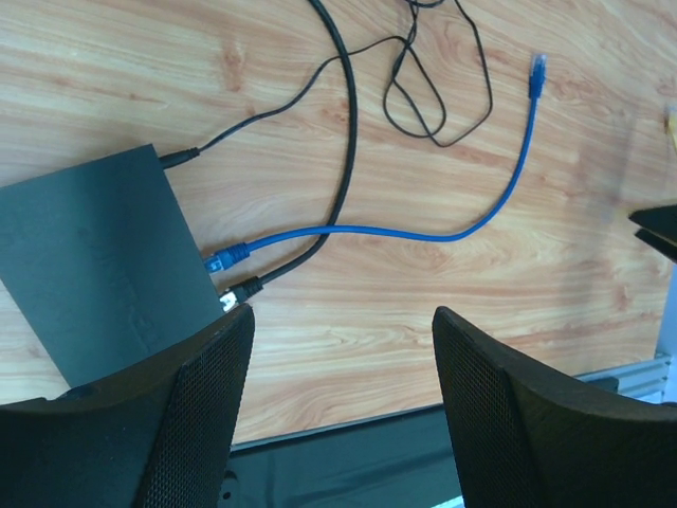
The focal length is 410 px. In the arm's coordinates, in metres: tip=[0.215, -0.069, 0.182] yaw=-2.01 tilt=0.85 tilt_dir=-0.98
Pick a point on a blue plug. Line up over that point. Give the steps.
Blue plug: at (224, 259)
Where the gripper would land: (226, 253)
Offset right in the picture ≈ -0.001 m
Offset up in the picture ≈ -0.004 m
Picture right, in the arm's axes = (cos(yaw), sin(yaw)) = (cos(-2.01), sin(-2.01)) = (-0.425, -0.905)
Picture up, in the arm's axes = (-sin(yaw), cos(yaw)) = (0.905, -0.425)
Move = offset right × picture right + offset up × picture up = -0.001 × (-0.425, -0.905) + (-0.004) × (0.905, -0.425) = (-0.003, 0.003) m
Goal = tip + move = (0.215, -0.069) + (-0.003, 0.003) = (0.212, -0.066) m
Length of the move = √((-0.003)² + 0.003²) = 0.004 m
Lined up already (within 0.02 m)? 0.004 < 0.02, so yes
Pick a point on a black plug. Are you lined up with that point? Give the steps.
Black plug: at (249, 286)
Where the gripper would land: (226, 253)
Offset right in the picture ≈ 0.015 m
Offset up in the picture ≈ -0.025 m
Picture right, in the arm's axes = (cos(yaw), sin(yaw)) = (cos(-2.01), sin(-2.01)) = (-0.425, -0.905)
Picture up, in the arm's axes = (-sin(yaw), cos(yaw)) = (0.905, -0.425)
Move = offset right × picture right + offset up × picture up = 0.015 × (-0.425, -0.905) + (-0.025) × (0.905, -0.425) = (-0.029, -0.003) m
Goal = tip + move = (0.215, -0.069) + (-0.029, -0.003) = (0.186, -0.072) m
Length of the move = √((-0.029)² + (-0.003)²) = 0.029 m
Lined up (within 0.02 m)? 0.029 ≥ 0.02, so no
